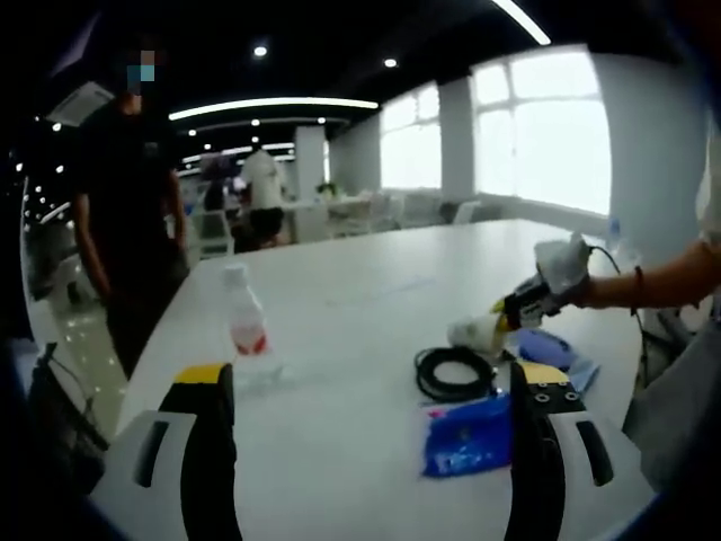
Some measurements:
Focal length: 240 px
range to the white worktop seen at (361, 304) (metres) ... 0.517
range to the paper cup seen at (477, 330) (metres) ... 0.321
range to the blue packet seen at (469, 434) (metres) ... 0.194
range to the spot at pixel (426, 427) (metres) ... 0.224
